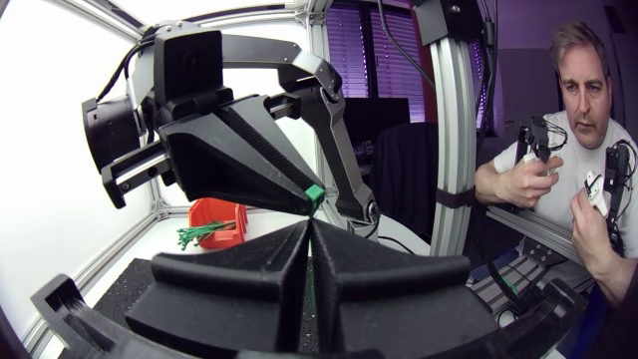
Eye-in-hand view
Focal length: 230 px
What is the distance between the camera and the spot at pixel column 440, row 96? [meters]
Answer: 0.186 meters
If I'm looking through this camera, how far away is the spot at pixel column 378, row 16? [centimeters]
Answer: 239.5 centimeters
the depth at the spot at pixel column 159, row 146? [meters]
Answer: 0.119 meters
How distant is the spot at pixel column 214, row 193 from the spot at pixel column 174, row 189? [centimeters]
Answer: 86.3 centimeters
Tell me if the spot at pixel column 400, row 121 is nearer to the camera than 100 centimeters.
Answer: no
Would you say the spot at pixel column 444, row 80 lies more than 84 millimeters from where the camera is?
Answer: yes
